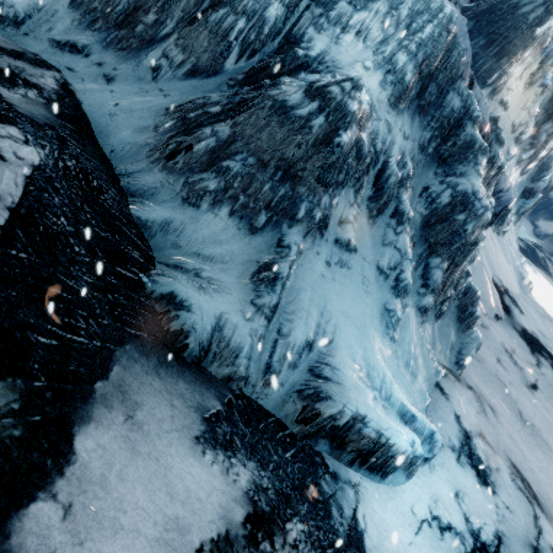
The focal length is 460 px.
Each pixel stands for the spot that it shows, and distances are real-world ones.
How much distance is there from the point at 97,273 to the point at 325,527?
149 inches

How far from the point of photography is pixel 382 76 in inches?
351

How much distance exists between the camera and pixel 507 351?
584 inches

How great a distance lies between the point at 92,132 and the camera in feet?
23.6

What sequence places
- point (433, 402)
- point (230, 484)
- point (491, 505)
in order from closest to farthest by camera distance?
point (230, 484) → point (491, 505) → point (433, 402)

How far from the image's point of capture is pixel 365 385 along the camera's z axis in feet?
23.0

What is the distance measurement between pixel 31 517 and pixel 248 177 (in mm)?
5119

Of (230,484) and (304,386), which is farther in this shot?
(304,386)

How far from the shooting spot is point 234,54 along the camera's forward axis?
8.37 metres

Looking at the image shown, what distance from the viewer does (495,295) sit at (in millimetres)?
17336

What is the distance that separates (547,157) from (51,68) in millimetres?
26290

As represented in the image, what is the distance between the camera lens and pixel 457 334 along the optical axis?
450 inches

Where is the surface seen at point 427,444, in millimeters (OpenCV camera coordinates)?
(2578, 2876, 8058)

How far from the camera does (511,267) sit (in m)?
22.4

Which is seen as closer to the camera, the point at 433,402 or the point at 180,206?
the point at 180,206

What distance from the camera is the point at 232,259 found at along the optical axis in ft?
22.5

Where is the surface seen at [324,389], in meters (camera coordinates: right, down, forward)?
(0.66, 1.56, 6.46)

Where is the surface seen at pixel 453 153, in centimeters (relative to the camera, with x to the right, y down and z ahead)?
(388, -271, 1020)

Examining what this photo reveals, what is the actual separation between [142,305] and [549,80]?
24.1 m

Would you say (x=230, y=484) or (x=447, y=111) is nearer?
(x=230, y=484)

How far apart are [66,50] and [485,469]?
1082 cm

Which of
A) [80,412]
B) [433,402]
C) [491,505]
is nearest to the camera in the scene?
[80,412]

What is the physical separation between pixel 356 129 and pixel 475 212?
12.0 feet
